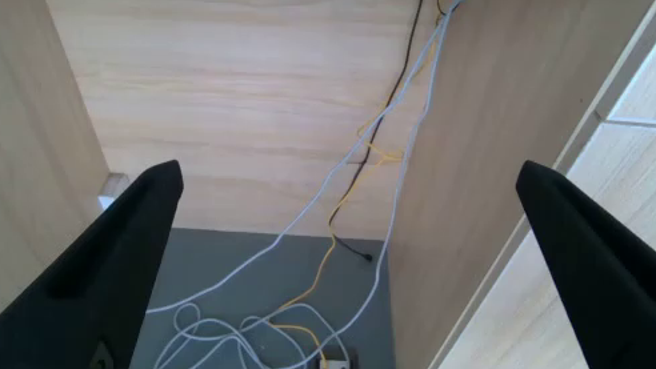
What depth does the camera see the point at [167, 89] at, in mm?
881 mm

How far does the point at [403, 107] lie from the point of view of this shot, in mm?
875 mm

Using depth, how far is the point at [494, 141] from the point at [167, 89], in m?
0.622 m

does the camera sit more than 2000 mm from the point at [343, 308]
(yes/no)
No

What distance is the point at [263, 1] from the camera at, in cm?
75.5 cm

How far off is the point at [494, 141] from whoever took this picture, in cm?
55.7 cm

